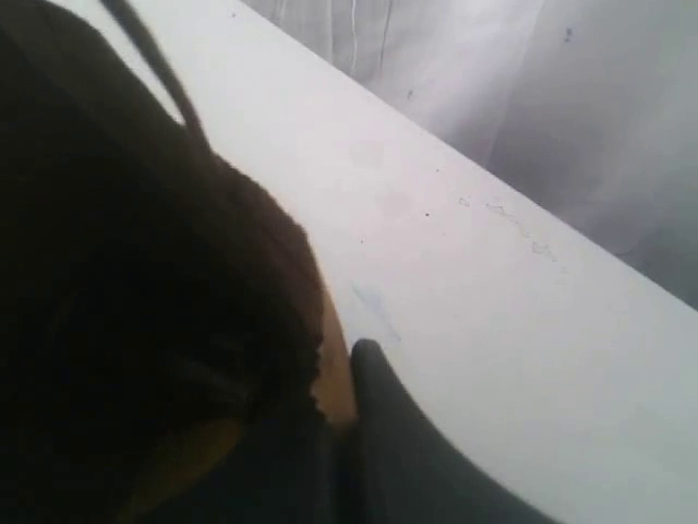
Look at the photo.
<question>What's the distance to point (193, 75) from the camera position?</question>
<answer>512 millimetres</answer>
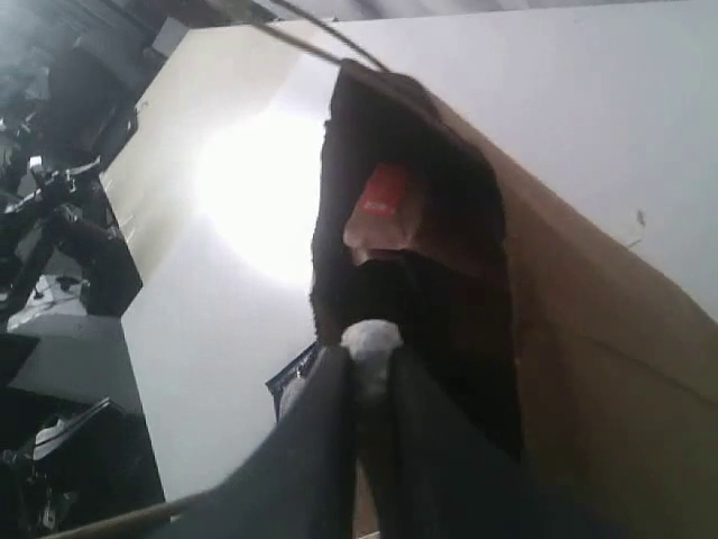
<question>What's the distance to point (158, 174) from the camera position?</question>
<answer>1396 millimetres</answer>
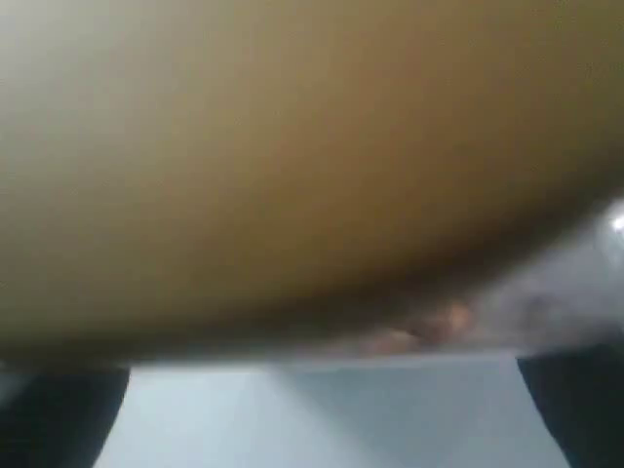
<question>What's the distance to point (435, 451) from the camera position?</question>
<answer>167 millimetres</answer>
